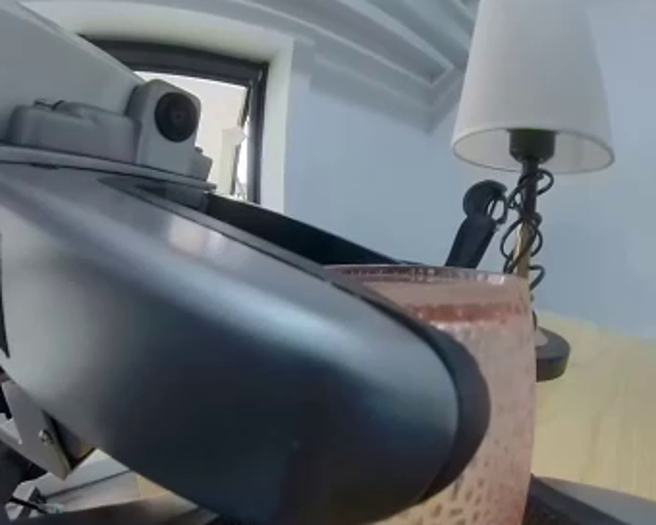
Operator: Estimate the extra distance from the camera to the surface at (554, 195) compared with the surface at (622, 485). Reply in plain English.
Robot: By about 3.6 ft.
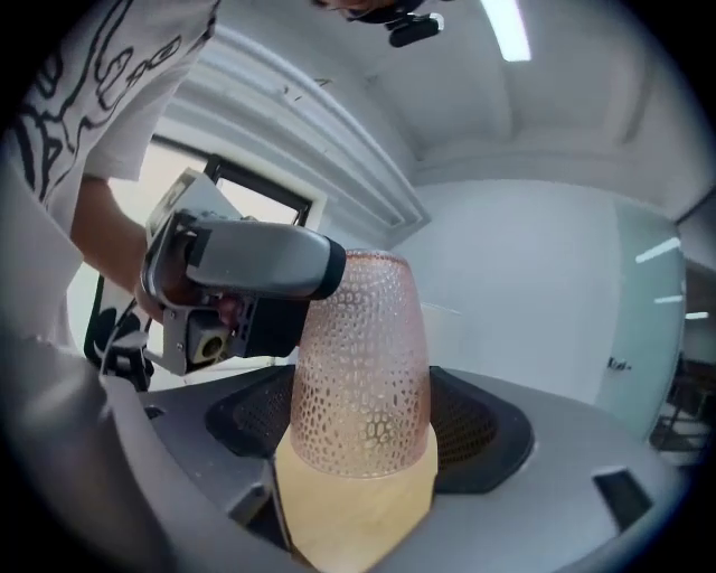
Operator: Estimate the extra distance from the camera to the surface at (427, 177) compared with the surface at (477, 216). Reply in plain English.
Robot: By about 1.5 ft.
